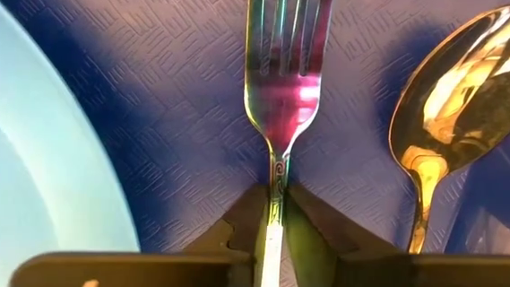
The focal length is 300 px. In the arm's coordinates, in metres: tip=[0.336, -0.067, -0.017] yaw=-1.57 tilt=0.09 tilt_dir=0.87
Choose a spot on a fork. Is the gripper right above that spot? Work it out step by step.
Fork: pixel (289, 82)
Going straight down, the gripper lands at: (272, 196)
Error right in the image ≈ 0.004 m
Error up in the image ≈ 0.042 m
Image right, in the arm's axes = (cos(yaw), sin(yaw)) = (cos(-1.57), sin(-1.57)) = (0.001, -1.000)
Image up, in the arm's axes = (-sin(yaw), cos(yaw)) = (1.000, 0.001)
Move = error right × image right + error up × image up = 0.004 × (0.001, -1.000) + 0.042 × (1.000, 0.001) = (0.042, -0.004) m
Target = tip + move = (0.336, -0.067) + (0.042, -0.004) = (0.378, -0.071) m
Length of the move = √(0.042² + (-0.004)²) = 0.042 m
Lined up (within 0.02 m)? 0.042 ≥ 0.02, so no
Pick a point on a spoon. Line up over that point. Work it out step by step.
Spoon: pixel (446, 100)
Going straight down, the gripper lands at: (272, 196)
Error right in the image ≈ 0.055 m
Error up in the image ≈ 0.036 m
Image right, in the arm's axes = (cos(yaw), sin(yaw)) = (cos(-1.57), sin(-1.57)) = (0.001, -1.000)
Image up, in the arm's axes = (-sin(yaw), cos(yaw)) = (1.000, 0.001)
Move = error right × image right + error up × image up = 0.055 × (0.001, -1.000) + 0.036 × (1.000, 0.001) = (0.036, -0.055) m
Target = tip + move = (0.336, -0.067) + (0.036, -0.055) = (0.372, -0.122) m
Length of the move = √(0.036² + (-0.055)²) = 0.066 m
Lined up before the move (within 0.02 m)? 0.066 ≥ 0.02, so no
